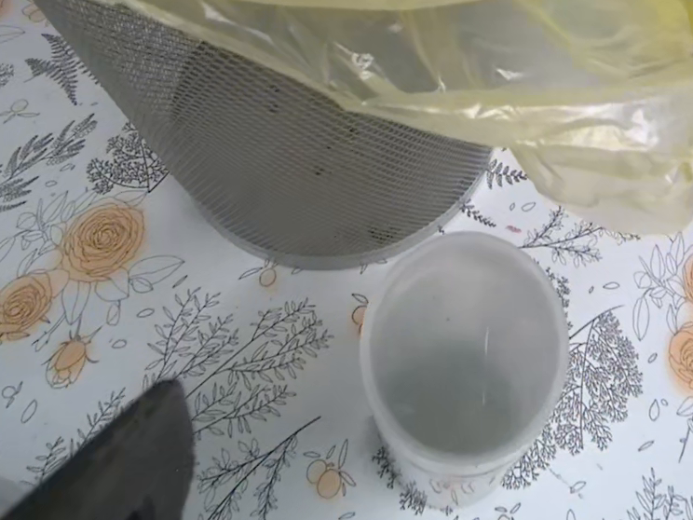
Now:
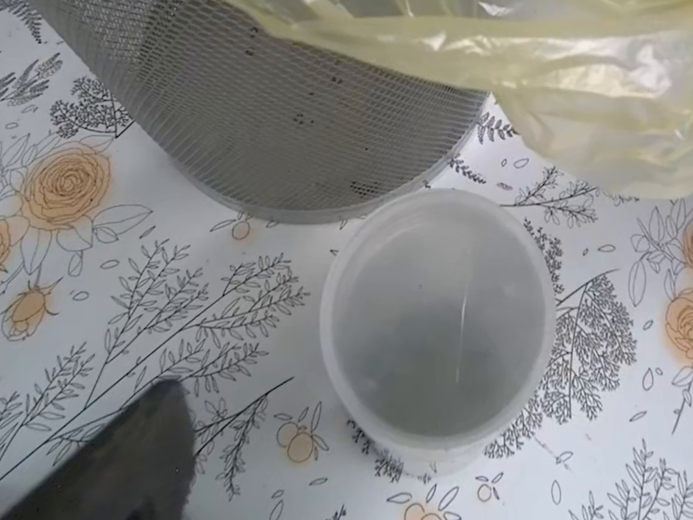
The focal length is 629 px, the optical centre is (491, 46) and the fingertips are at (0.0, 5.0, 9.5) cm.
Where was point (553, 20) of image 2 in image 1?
[561, 85]
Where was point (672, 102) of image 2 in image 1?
[660, 153]
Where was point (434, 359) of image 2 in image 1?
[459, 390]
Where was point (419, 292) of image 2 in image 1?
[445, 328]
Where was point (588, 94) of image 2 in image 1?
[593, 149]
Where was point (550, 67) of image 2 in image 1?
[562, 129]
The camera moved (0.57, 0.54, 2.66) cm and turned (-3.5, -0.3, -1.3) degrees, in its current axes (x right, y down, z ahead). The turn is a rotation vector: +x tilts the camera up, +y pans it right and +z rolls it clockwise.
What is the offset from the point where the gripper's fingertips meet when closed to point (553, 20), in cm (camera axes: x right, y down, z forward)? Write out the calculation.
In image 1: (561, 85)
Lens distortion: small, but non-square pixels can throw off triangulation
Estimated depth ≈ 11.9 cm
Right of the camera = (x - centre x) · depth / focal length = (553 - 491) · 11.9 / 629 = 1.2 cm
Down from the camera = (y - centre y) · depth / focal length = (20 - 46) · 11.9 / 629 = -0.5 cm
From the fingertips = (right, down, depth) - fingertips = (1.2, -0.5, 11.9) - (0.0, 5.0, 9.5) = (1.2, -5.5, 2.4) cm
Would the fingertips close on that exact spot? no
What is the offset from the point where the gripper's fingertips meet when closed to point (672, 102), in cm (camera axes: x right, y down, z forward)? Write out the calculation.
In image 1: (660, 153)
Lens distortion: small, but non-square pixels can throw off triangulation
Estimated depth ≈ 11.8 cm
Right of the camera = (x - centre x) · depth / focal length = (672 - 491) · 11.8 / 629 = 3.4 cm
Down from the camera = (y - centre y) · depth / focal length = (102 - 46) · 11.8 / 629 = 1.1 cm
From the fingertips = (right, down, depth) - fingertips = (3.4, 1.1, 11.8) - (0.0, 5.0, 9.5) = (3.4, -3.9, 2.3) cm
Would the fingertips close on that exact spot? no
